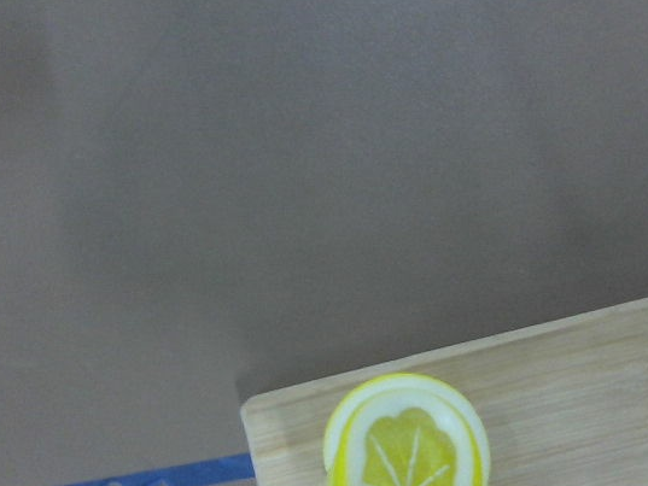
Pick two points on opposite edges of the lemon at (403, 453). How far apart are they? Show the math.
True span ~ 5.1 cm
Edges: (322, 453), (489, 453)
Apparent span = 489 - 322 = 167 px
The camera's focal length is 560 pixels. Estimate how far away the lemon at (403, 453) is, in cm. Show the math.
Distance from the camera = focal length * true span / apparent span = 560 * 5.1 / 167 = 17.1 cm
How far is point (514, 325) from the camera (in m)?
0.223
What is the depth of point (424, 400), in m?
0.168
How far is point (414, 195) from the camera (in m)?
0.230
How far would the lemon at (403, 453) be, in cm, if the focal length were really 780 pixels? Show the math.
Distance from the camera = focal length * true span / apparent span = 780 * 5.1 / 167 = 23.8 cm
